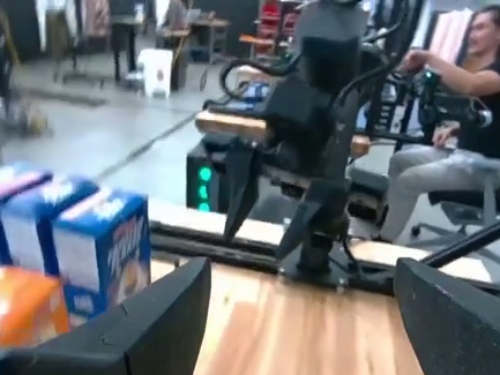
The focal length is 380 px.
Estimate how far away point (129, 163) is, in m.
3.33
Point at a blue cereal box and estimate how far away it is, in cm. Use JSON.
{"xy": [101, 229], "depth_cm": 28.1}
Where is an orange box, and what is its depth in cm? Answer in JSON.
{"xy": [8, 313], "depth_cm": 19.2}
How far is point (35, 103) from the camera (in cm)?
442.0
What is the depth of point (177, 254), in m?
0.72
